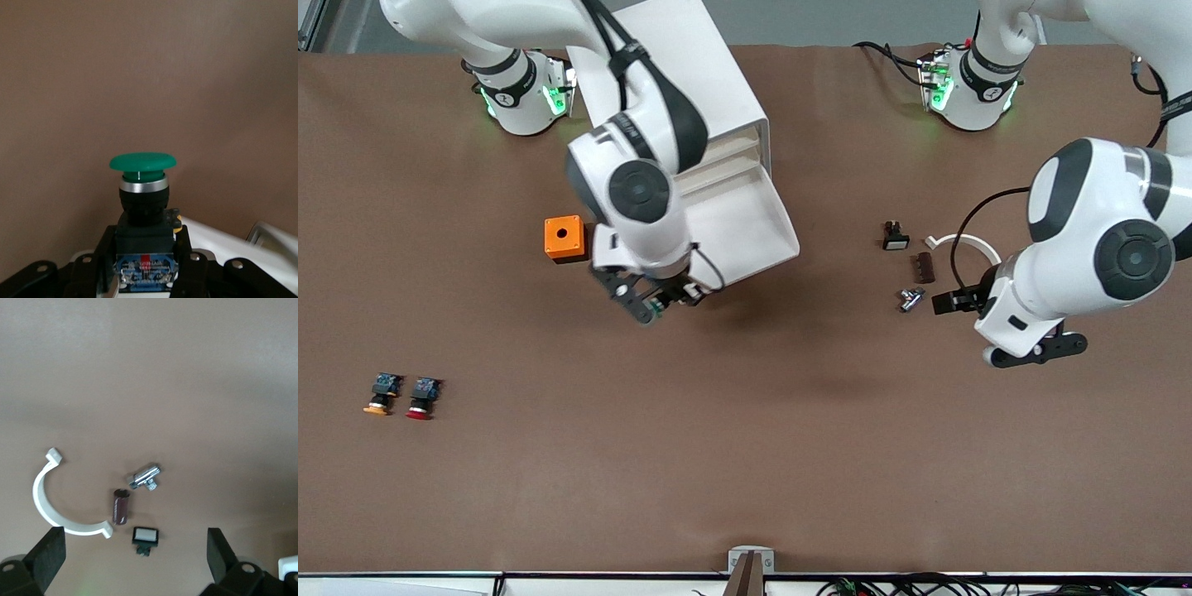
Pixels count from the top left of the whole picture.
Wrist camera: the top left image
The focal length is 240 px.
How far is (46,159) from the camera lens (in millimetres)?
342

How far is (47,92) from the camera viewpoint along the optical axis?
0.329 m

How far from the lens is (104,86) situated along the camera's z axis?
330mm

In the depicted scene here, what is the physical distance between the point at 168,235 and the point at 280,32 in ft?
1.097

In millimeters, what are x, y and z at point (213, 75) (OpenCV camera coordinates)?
(90, -103, 331)

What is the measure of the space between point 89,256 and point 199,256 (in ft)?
0.176

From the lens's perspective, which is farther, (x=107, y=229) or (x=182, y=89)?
(x=182, y=89)

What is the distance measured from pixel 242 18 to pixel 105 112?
229mm

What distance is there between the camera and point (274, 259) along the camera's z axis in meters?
0.283

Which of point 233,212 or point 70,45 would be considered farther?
point 233,212

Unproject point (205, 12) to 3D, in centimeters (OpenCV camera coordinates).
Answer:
(7.7, -18.4, 31.9)

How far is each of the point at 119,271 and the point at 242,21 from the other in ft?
1.115

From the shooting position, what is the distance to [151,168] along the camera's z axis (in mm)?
128

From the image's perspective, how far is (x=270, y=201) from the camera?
1.179 ft

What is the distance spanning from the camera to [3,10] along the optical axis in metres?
0.313

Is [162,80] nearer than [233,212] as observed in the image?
Yes

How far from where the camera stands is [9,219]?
0.353 meters

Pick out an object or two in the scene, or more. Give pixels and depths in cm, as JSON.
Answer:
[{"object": "button", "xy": [143, 185], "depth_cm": 12.9}]
